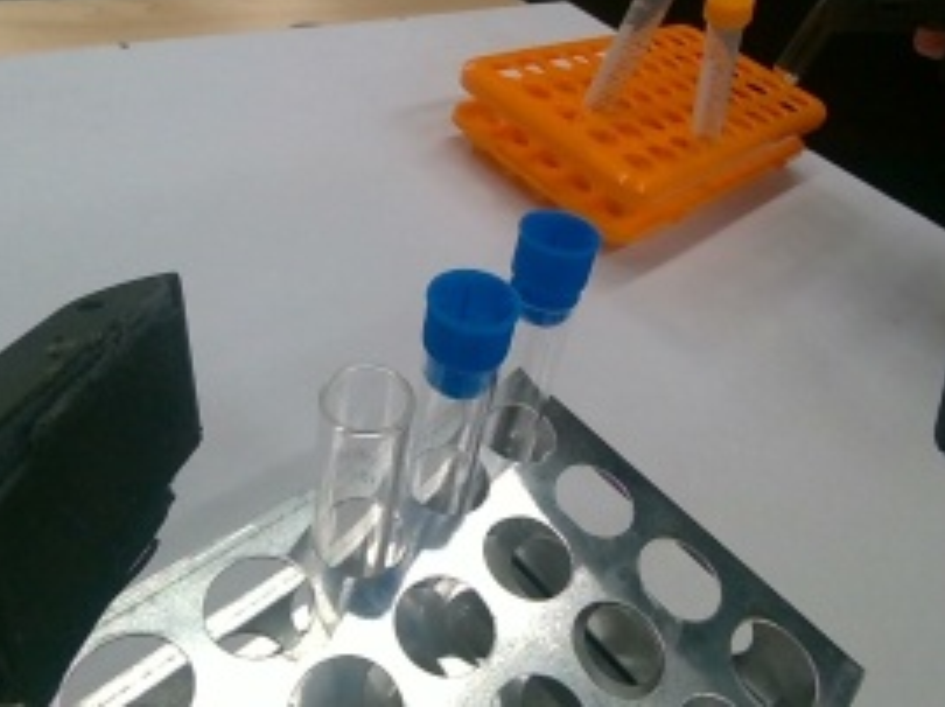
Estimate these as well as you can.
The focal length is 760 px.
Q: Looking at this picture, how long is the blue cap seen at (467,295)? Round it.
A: 0.02 meters
